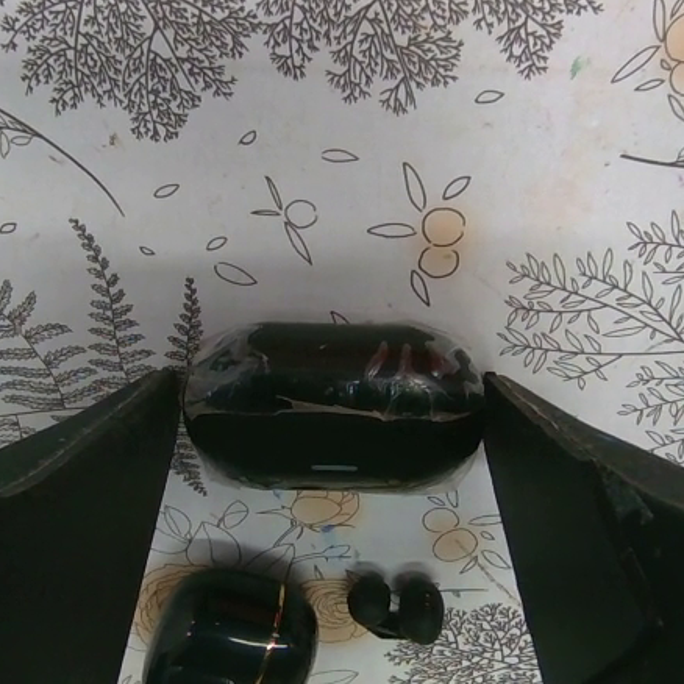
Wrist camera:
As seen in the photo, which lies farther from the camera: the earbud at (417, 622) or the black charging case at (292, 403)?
earbud
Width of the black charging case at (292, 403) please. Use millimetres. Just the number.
36
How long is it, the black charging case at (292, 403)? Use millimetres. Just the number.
63
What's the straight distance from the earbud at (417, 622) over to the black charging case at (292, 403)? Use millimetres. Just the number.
84
